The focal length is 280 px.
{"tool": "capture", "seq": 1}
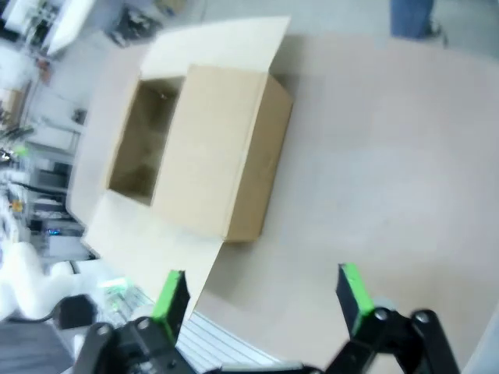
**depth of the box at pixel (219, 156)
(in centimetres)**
~38.6 cm

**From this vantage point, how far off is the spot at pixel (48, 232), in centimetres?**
~183.6 cm

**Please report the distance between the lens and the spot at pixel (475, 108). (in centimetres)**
~31.1 cm

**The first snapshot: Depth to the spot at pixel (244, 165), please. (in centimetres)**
~38.2 cm

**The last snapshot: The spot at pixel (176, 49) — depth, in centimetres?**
~51.9 cm

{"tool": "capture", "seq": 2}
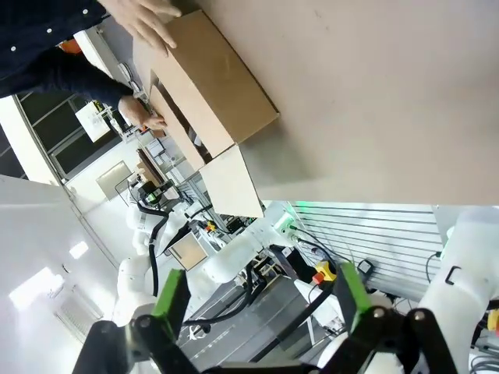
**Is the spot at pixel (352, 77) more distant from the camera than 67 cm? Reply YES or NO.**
NO

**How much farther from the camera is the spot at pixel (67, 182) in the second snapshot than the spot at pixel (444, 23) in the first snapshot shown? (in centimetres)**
453.9 cm

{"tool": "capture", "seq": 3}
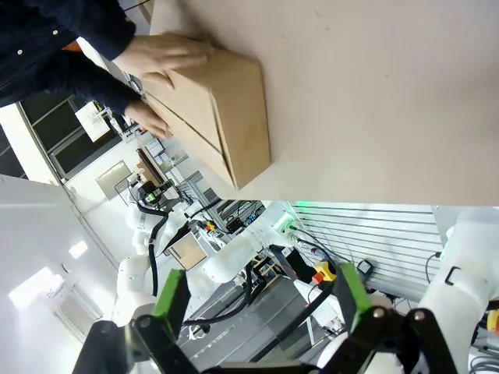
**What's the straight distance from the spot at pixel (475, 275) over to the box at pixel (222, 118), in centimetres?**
~47.4 cm

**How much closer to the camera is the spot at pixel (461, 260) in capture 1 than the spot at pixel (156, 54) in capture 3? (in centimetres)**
13.6 cm

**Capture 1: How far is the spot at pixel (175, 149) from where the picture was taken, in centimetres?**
~40.0 cm

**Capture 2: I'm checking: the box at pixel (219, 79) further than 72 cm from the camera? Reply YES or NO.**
NO

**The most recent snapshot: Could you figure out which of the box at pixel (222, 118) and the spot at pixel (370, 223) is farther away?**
the spot at pixel (370, 223)

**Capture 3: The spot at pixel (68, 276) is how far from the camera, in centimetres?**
~360.3 cm

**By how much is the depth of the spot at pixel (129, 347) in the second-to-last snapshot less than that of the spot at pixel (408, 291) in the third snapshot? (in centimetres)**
63.6 cm

